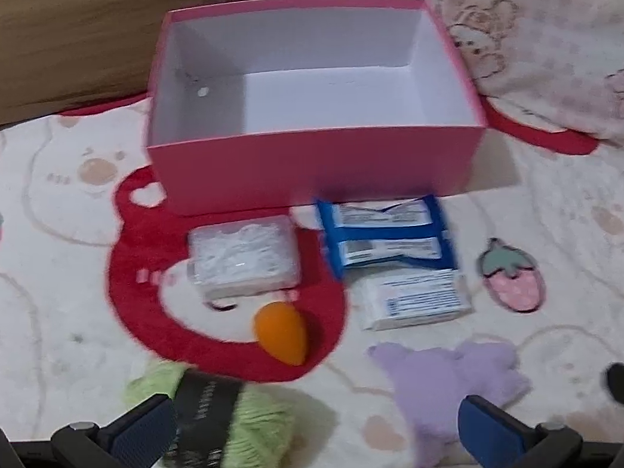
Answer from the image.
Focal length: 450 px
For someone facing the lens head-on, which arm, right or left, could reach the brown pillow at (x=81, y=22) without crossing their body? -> right
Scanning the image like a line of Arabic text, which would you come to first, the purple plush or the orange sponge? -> the purple plush
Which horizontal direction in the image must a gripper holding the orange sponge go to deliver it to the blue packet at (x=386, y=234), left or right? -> right
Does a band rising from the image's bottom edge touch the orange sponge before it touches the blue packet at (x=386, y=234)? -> yes
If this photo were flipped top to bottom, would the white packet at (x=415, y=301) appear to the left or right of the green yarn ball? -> right
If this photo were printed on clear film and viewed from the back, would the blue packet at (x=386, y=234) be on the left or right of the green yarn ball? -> left
